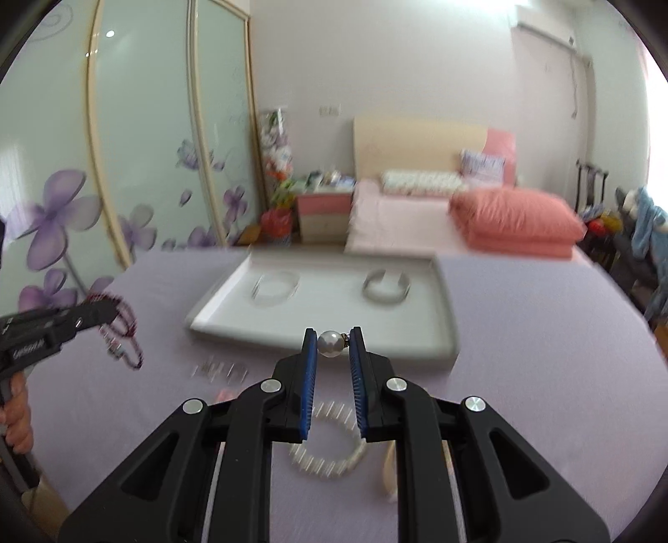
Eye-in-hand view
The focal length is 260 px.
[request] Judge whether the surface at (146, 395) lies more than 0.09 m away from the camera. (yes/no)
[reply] Yes
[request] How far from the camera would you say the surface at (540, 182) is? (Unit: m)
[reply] About 1.847 m
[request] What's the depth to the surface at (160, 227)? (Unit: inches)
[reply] About 43.8 in
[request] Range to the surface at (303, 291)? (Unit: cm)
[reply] About 38.3 cm
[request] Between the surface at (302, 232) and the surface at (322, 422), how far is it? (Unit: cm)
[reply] About 200.2 cm
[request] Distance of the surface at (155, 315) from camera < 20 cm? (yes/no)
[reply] No
